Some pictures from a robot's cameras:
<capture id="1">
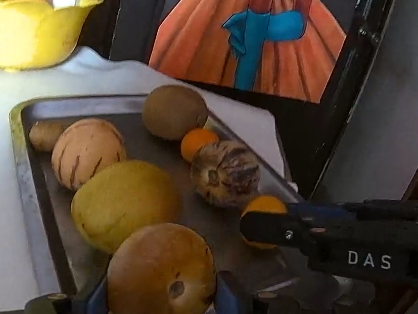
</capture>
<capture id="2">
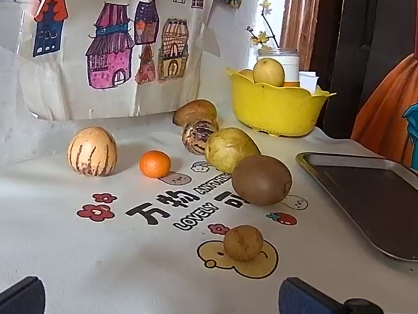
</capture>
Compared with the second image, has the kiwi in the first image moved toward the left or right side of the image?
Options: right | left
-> left
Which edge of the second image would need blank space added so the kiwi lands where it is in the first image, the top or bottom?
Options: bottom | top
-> bottom
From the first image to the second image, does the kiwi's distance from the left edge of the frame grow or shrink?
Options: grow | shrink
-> grow
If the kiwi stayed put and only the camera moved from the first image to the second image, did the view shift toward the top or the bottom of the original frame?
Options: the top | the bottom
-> the top
